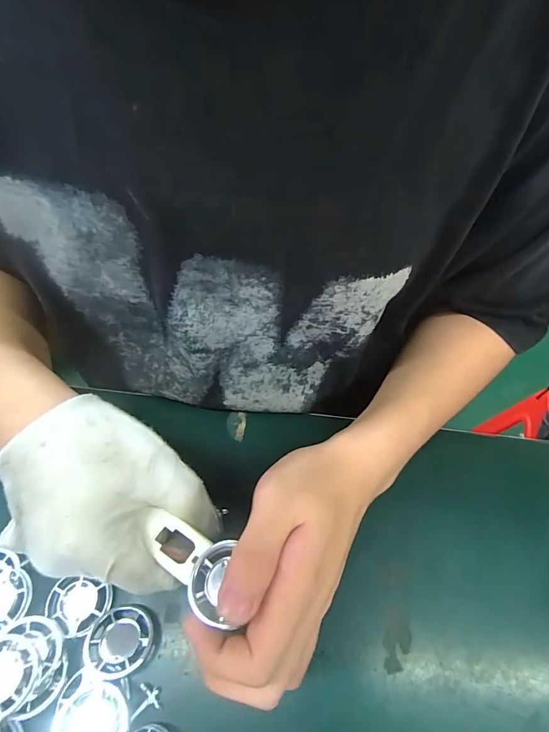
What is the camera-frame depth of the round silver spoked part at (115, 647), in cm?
23.9
